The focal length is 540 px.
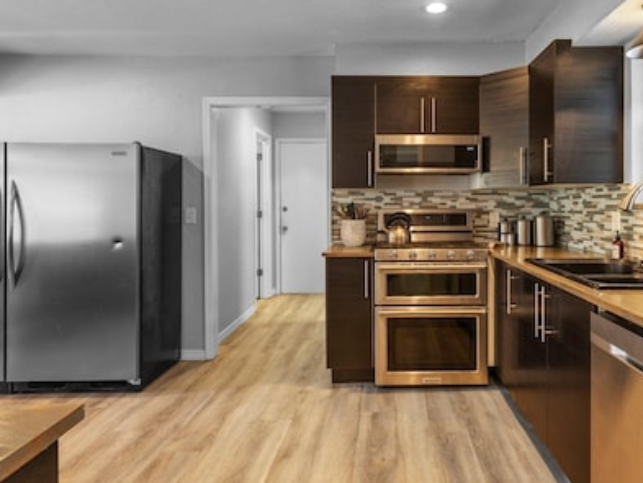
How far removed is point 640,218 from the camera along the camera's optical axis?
249 centimetres

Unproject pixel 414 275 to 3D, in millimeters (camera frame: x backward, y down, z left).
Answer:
(-3437, 217, -605)

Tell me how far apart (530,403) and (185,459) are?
1670mm

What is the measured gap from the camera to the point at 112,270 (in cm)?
366

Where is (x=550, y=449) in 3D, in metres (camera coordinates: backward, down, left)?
(-2.27, 0.89, -0.98)

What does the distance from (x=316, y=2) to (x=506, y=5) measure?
1.12m

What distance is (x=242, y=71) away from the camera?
4.33 meters

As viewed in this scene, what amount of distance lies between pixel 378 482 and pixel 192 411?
1380 millimetres

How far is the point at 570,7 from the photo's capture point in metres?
2.77

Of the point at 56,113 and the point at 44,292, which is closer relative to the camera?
the point at 44,292

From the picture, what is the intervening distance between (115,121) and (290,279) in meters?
3.24

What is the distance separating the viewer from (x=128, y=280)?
3.66 meters

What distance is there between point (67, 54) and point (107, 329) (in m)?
2.22

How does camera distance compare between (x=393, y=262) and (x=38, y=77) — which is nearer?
(x=393, y=262)

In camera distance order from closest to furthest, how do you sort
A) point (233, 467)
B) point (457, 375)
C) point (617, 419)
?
point (617, 419) → point (233, 467) → point (457, 375)

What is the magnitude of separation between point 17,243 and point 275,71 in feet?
6.98

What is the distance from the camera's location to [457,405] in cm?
318

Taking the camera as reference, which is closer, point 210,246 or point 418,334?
point 418,334

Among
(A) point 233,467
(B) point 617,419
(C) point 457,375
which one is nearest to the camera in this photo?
(B) point 617,419

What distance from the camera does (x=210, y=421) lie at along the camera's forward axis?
3.18 m

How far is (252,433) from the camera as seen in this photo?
2987 millimetres

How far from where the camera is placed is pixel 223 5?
3.23 meters

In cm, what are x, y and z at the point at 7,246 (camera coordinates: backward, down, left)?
(-367, 2, 192)
